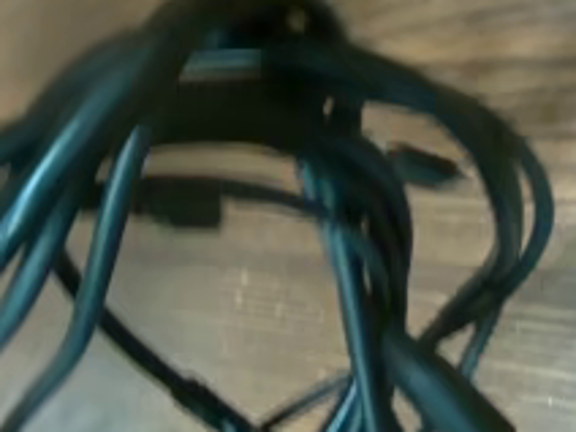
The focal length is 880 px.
- At what distance from the camera does the surface at (430,39) appear? Reply in plain English.
- Depth: 27 centimeters.
- At what distance from the camera does the surface at (273,381) appear? Reply in plain English.
- Depth: 36 centimeters.
- At what distance from the camera does the surface at (362,28) appear? Reply in plain English.
- Depth: 29 centimeters.
- At what distance from the camera does the surface at (126,259) appear? Reply in plain English.
- Depth: 40 centimeters.
